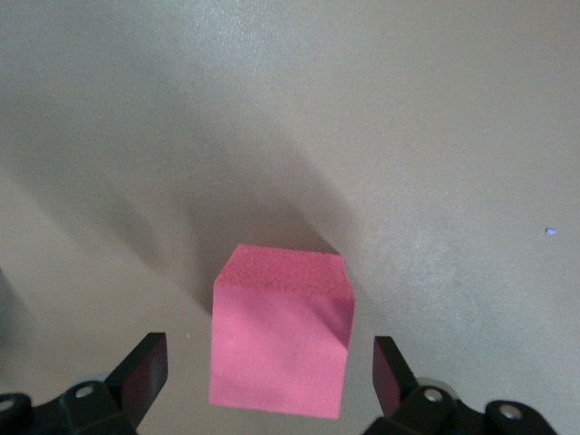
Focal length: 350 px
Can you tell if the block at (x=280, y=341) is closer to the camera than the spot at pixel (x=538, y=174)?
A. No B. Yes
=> B
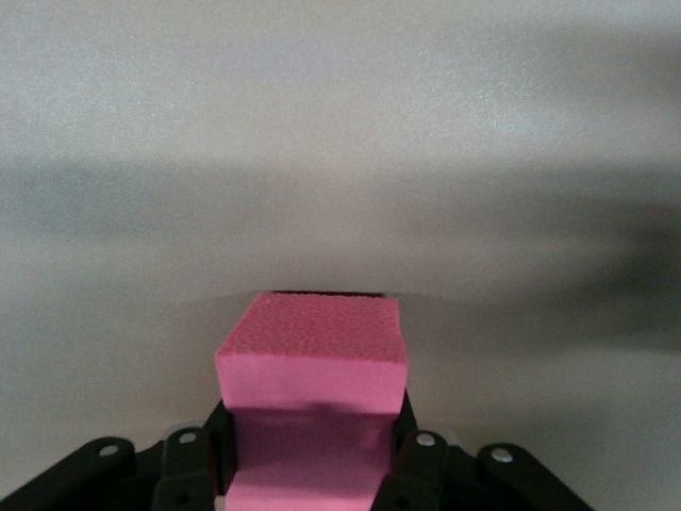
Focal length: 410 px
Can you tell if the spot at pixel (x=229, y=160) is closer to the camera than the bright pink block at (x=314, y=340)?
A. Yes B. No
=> B
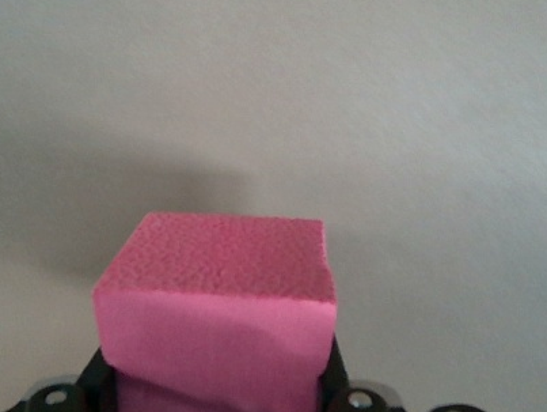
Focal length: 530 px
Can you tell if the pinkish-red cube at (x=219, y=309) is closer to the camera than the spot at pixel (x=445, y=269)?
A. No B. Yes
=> B
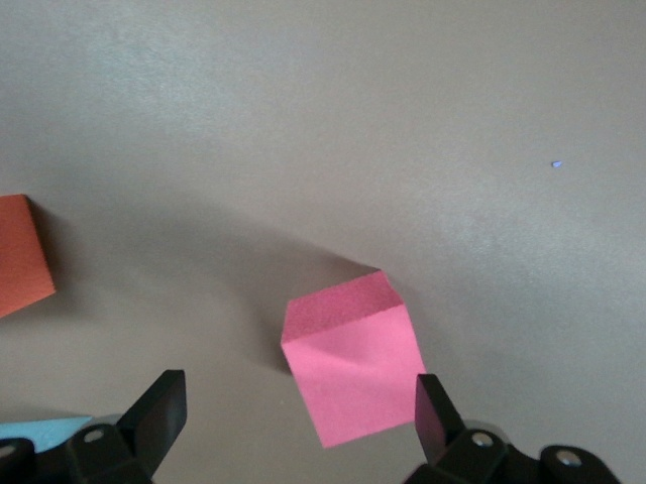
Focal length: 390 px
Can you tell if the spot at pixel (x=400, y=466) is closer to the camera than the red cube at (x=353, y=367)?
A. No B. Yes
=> A
